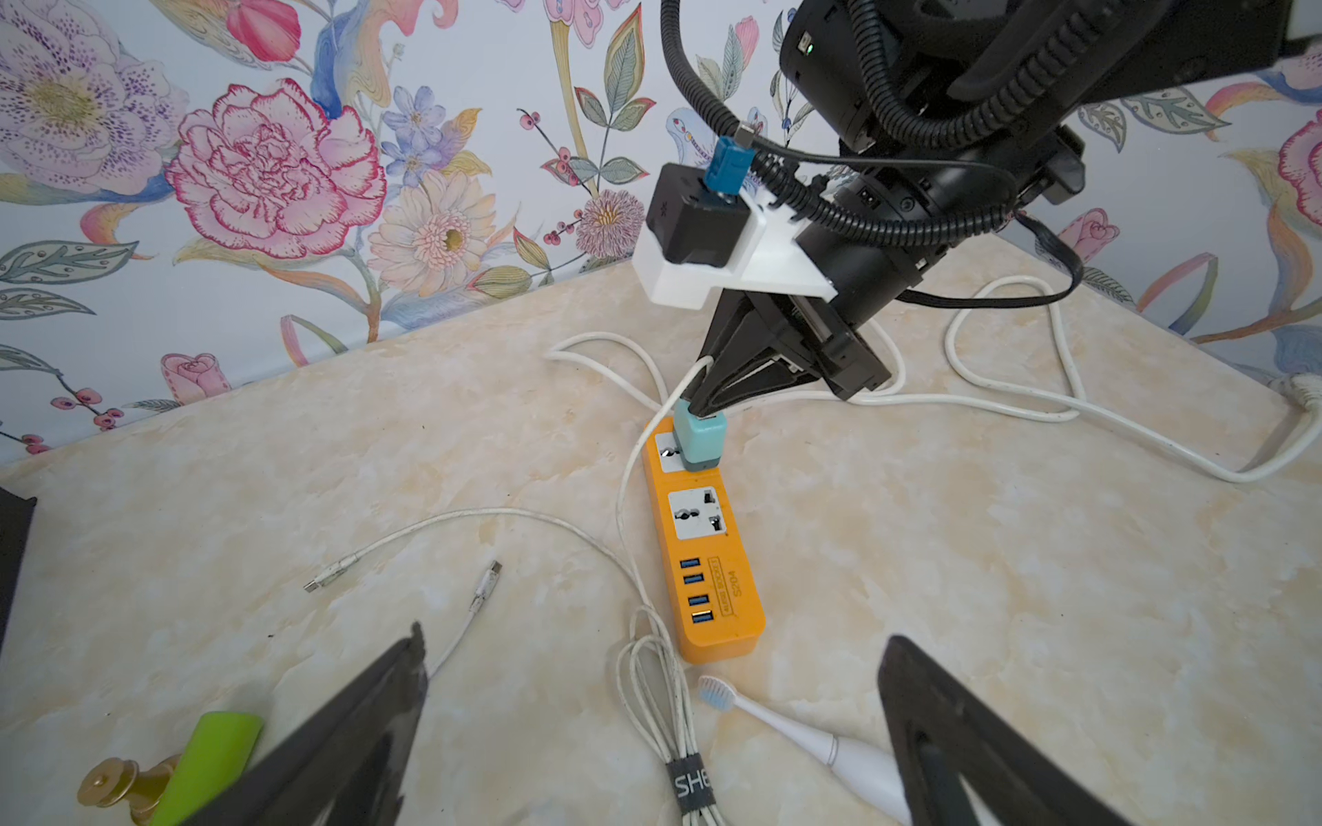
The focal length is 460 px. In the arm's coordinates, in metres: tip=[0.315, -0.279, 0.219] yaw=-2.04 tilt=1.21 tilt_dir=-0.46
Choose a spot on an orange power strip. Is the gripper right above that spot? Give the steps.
Orange power strip: pixel (704, 564)
Spot straight below the gripper: (668, 779)
Error right in the picture ≈ 0.025 m
Error up in the picture ≈ 0.098 m
Picture right, in the arm's axes = (cos(yaw), sin(yaw)) = (cos(-2.04), sin(-2.04)) = (-0.452, -0.892)
Picture up, in the arm's axes = (-sin(yaw), cos(yaw)) = (0.892, -0.452)
Move = error right × picture right + error up × picture up = 0.025 × (-0.452, -0.892) + 0.098 × (0.892, -0.452) = (0.076, -0.067) m
Target = tip + move = (0.315, -0.279) + (0.076, -0.067) = (0.391, -0.346) m
Distance to move = √(0.076² + (-0.067)²) = 0.101 m
Lined up (within 0.02 m)? 0.101 ≥ 0.02, so no
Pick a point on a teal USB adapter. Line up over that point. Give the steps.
Teal USB adapter: pixel (700, 435)
Spot straight below the gripper: (668, 779)
Error right in the picture ≈ 0.026 m
Error up in the picture ≈ 0.165 m
Picture right, in the arm's axes = (cos(yaw), sin(yaw)) = (cos(-2.04), sin(-2.04)) = (-0.452, -0.892)
Picture up, in the arm's axes = (-sin(yaw), cos(yaw)) = (0.892, -0.452)
Move = error right × picture right + error up × picture up = 0.026 × (-0.452, -0.892) + 0.165 × (0.892, -0.452) = (0.135, -0.098) m
Target = tip + move = (0.315, -0.279) + (0.135, -0.098) = (0.450, -0.377) m
Distance to move = √(0.135² + (-0.098)²) = 0.167 m
Lined up before moving (within 0.02 m)? 0.167 ≥ 0.02, so no
